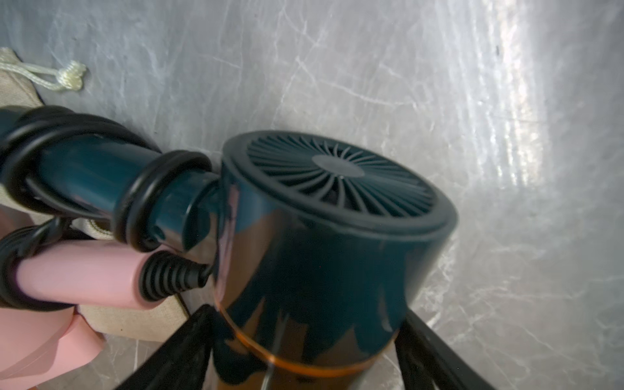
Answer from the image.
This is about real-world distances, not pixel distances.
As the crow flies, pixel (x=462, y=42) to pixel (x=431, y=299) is 4 inches.
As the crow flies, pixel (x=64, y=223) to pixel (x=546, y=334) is 10 inches.
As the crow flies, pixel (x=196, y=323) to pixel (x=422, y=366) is 3 inches.
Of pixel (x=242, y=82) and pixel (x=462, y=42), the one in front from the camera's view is pixel (x=462, y=42).
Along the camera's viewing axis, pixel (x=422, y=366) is 3 inches out.
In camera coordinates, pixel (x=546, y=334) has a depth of 4 inches.
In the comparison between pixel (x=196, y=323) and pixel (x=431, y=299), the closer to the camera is pixel (x=196, y=323).
